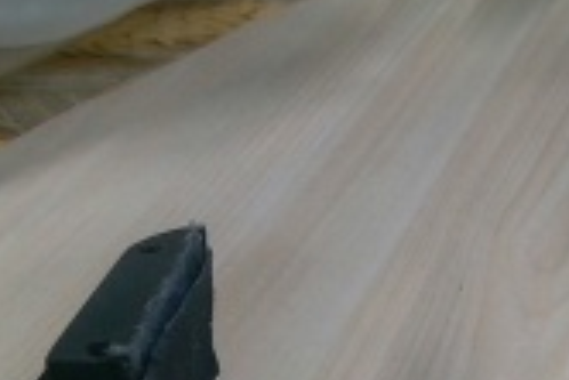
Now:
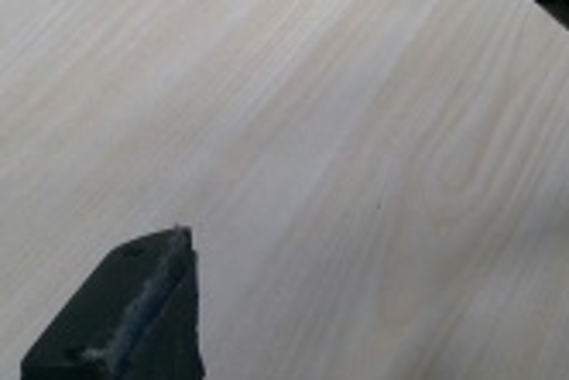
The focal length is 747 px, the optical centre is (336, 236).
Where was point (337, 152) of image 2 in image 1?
[413, 215]
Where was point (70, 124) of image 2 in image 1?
[107, 164]
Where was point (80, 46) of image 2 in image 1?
hidden
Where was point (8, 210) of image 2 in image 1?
[32, 269]
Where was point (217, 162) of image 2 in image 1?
[275, 221]
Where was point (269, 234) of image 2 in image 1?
[334, 317]
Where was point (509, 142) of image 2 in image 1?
out of view
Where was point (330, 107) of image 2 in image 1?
[405, 159]
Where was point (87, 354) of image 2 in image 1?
on the gripper
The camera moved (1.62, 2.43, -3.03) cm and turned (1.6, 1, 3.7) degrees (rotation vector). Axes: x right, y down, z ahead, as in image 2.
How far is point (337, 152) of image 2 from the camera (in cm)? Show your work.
Match in image 1: (413, 215)
Lens distortion: small
Corrected for the turn = (413, 215) rotated by (-1.6, -1, -3.7) degrees = (399, 231)
Parallax in y = 231 - 152 = 79 px
Pixels from centre = 231 - 236 = -5 px
Depth = (focal length * move down - pixels from centre * move ahead) / parallax = (747 * 2.43 - (-5) * (-3.03)) / 79 = (1815.21 - 15.15) / 79 = 1800.06 / 79 = 22.8 cm
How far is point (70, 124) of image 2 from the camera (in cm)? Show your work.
Match in image 1: (107, 164)
Lens distortion: small
Corrected for the turn = (107, 164) rotated by (-1.6, -1, -3.7) degrees = (90, 200)
Parallax in y = 200 - 124 = 76 px
Pixels from centre = 200 - 236 = -36 px
Depth = (focal length * move down - pixels from centre * move ahead) / parallax = (747 * 2.43 - (-36) * (-3.03)) / 76 = (1815.21 - 109.08) / 76 = 1706.13 / 76 = 22.4 cm
